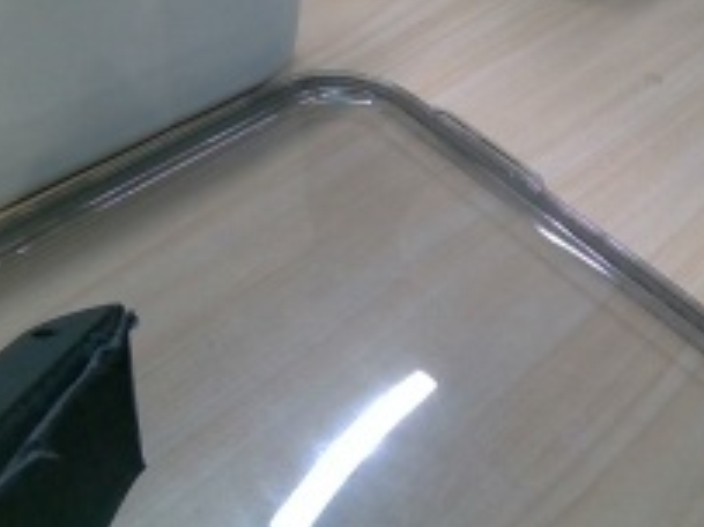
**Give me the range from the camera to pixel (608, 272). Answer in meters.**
I'd estimate 0.193 metres.

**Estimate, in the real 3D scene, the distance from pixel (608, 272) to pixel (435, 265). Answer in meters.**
0.046 metres or so.

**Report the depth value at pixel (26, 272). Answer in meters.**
0.178 metres or so.

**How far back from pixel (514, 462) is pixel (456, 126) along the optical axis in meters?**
Looks like 0.065 metres.

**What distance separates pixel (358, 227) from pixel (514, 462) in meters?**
About 0.072 metres apart.

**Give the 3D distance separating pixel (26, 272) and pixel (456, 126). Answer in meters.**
Best guess: 0.124 metres.

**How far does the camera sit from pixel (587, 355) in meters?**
I'd say 0.177 metres.

